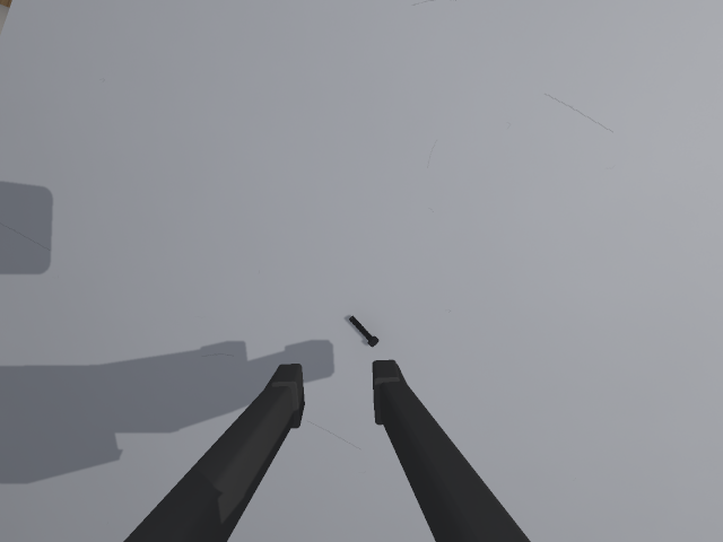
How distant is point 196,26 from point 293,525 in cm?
25.3

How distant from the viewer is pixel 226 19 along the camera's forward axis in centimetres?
17.0

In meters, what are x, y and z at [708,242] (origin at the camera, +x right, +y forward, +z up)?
(0.145, 0.171, 0.012)

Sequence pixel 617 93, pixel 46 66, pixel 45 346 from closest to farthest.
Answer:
pixel 617 93, pixel 46 66, pixel 45 346

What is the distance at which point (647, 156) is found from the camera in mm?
166

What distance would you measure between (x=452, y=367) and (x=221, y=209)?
13.1 cm

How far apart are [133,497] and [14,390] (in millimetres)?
89

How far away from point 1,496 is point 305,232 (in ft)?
0.82

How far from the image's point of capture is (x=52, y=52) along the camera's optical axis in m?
0.18

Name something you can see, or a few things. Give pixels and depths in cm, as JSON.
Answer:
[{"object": "bolt", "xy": [364, 332], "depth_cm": 19.2}]

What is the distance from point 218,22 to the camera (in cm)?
17.0

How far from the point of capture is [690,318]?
17.9cm

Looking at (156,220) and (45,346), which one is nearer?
(156,220)

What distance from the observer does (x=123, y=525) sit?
241mm

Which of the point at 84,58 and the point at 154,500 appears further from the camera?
the point at 154,500

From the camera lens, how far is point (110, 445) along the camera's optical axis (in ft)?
0.75

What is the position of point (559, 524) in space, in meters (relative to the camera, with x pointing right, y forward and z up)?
(0.102, 0.211, -0.130)

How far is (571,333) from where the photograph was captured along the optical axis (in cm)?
18.6
